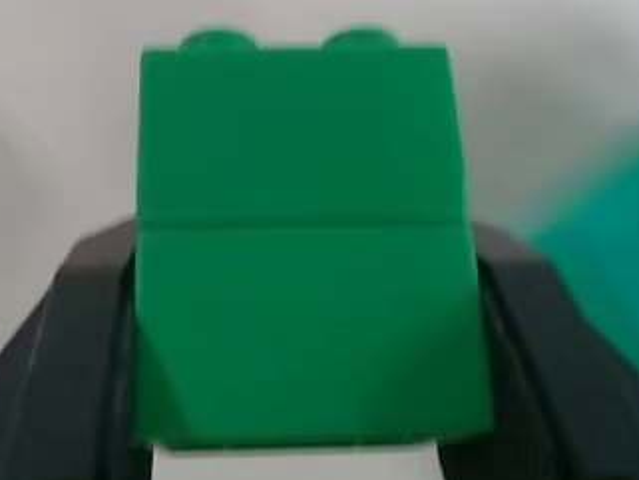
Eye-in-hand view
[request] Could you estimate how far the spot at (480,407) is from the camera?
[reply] about 73 mm
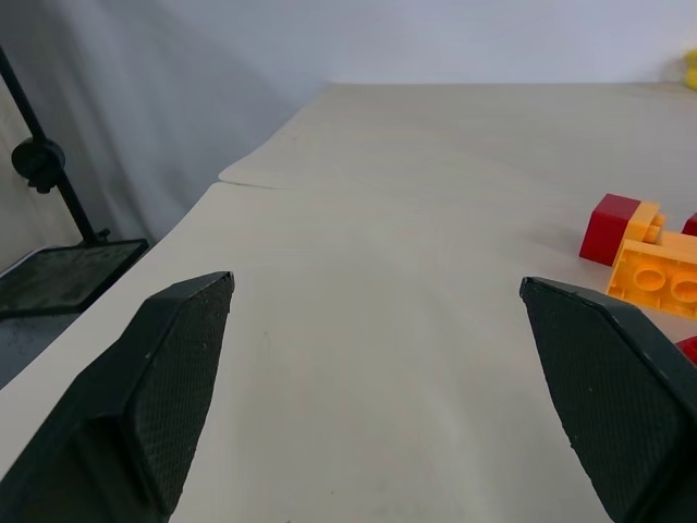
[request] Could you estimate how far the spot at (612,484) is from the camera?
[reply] about 69 mm
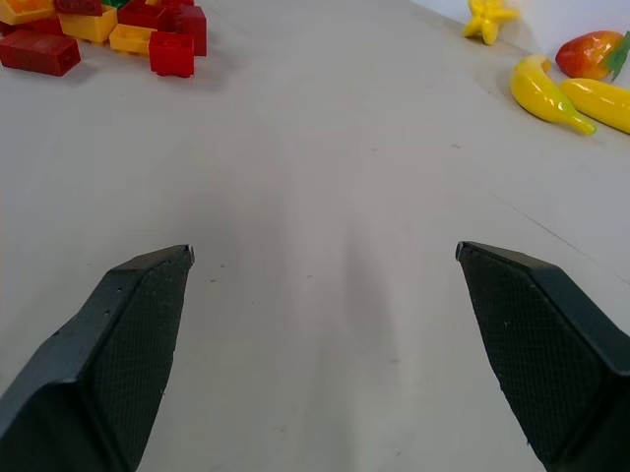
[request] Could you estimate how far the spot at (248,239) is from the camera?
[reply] about 180 mm
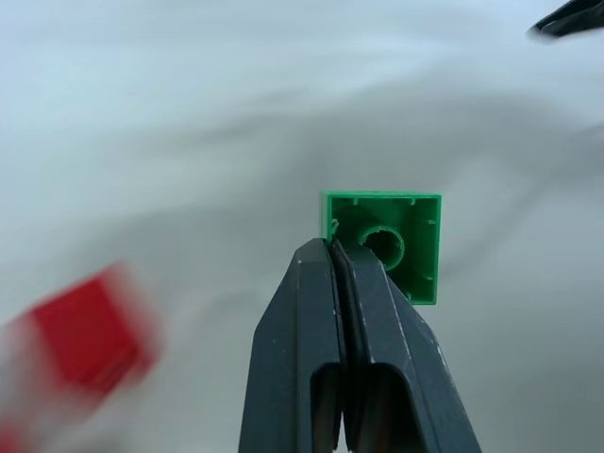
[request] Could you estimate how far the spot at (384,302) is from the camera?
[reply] about 67 mm
